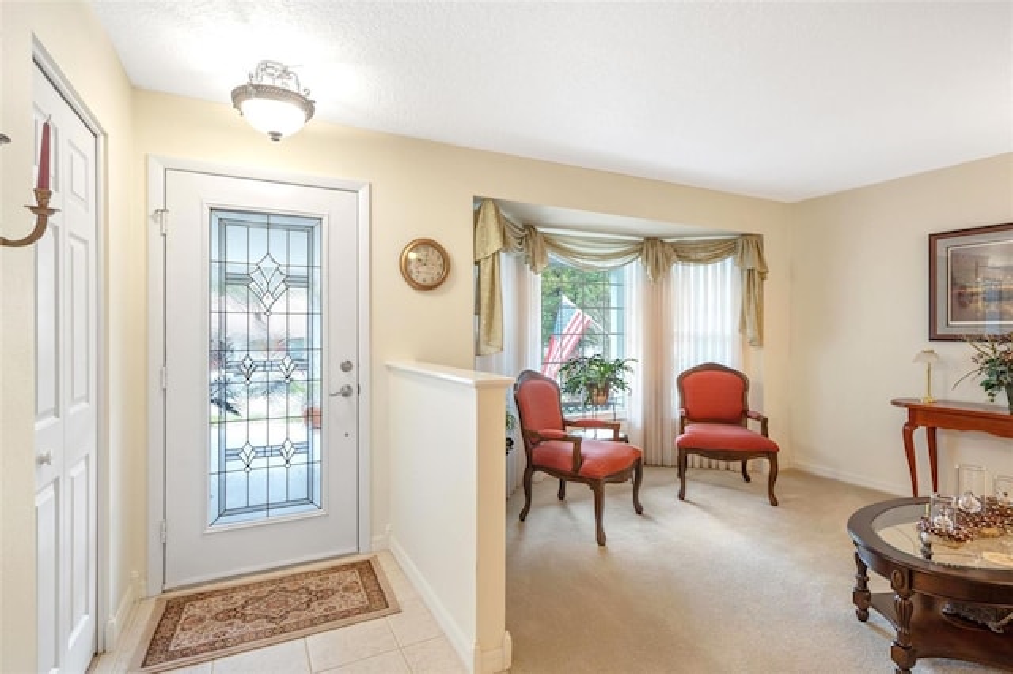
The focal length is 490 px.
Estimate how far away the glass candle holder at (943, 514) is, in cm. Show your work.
Edge pixels: (942, 495), (942, 530)
Actual size ~ 14.7 cm
Size in the image = 530 - 495 = 35 px
Distance = focal length * actual size / size in the image = 490 * 14.7 / 35 = 205.8 cm
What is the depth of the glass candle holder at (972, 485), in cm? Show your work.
Edge pixels: (970, 464), (970, 513)
Actual size ~ 33.8 cm
Size in the image = 513 - 464 = 49 px
Distance = focal length * actual size / size in the image = 490 * 33.8 / 49 = 338.0 cm
